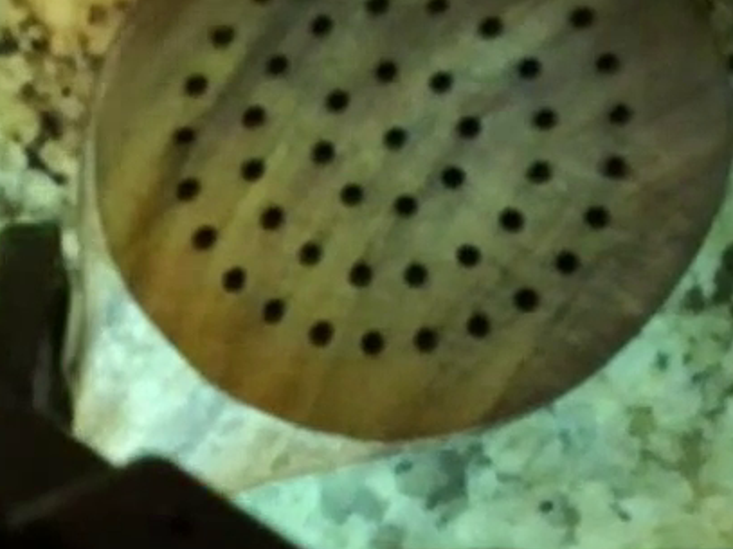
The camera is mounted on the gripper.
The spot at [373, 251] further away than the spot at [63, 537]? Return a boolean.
true

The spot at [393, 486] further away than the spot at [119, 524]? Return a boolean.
true

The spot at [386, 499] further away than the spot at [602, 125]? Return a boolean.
true

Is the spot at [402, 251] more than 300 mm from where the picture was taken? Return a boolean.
false

